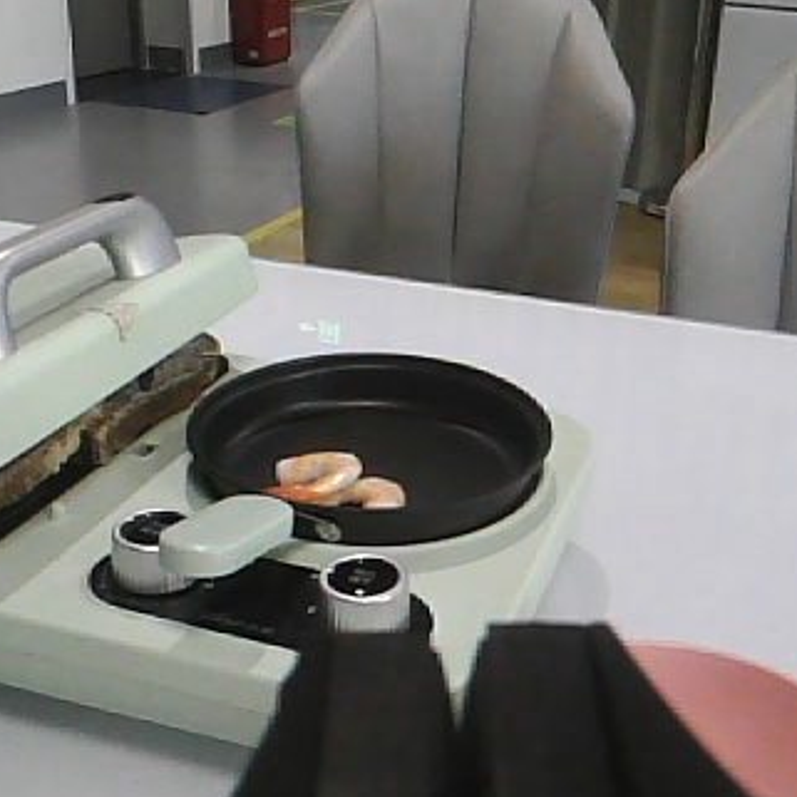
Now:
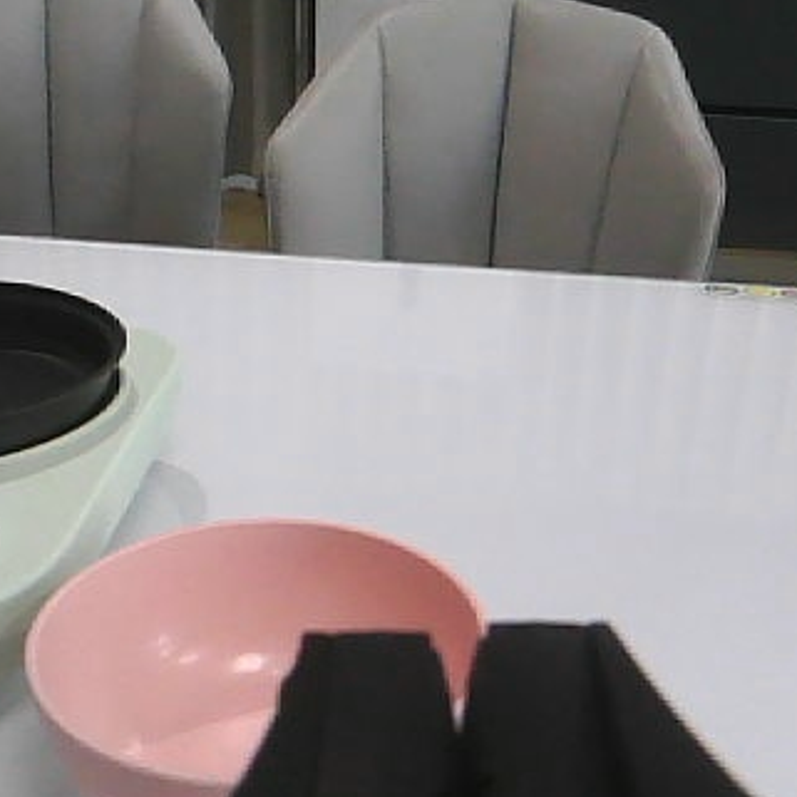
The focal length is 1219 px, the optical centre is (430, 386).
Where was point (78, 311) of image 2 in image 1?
[509, 398]
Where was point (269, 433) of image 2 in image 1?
[669, 520]
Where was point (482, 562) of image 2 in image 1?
out of view
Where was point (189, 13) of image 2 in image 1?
[601, 49]
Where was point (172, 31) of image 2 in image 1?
[583, 67]
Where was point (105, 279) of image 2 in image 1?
[522, 339]
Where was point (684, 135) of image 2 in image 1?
out of view
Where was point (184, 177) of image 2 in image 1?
[580, 209]
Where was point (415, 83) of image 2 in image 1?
out of view
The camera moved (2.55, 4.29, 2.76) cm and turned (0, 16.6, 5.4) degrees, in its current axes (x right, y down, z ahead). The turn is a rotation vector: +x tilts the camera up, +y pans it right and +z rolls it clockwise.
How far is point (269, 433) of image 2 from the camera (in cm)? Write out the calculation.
Match in image 1: (669, 520)
Lens distortion: small
Corrected for the turn = (669, 520) rotated by (0, -16.6, -5.4) degrees = (324, 512)
Shift in y = 512 - 433 = 79 px
Pixels from centre = 512 - 386 = 126 px
Depth = (focal length · move down - pixels from centre · move ahead) / shift = (1219 · 4.29 - 126 · 2.76) / 79 = (5229.51 - 347.76) / 79 = 4881.75 / 79 = 61.8 cm
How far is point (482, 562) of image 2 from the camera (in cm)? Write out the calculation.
Match in image 1: out of view, so can't triangulate
Estimated depth ≈ 51.2 cm
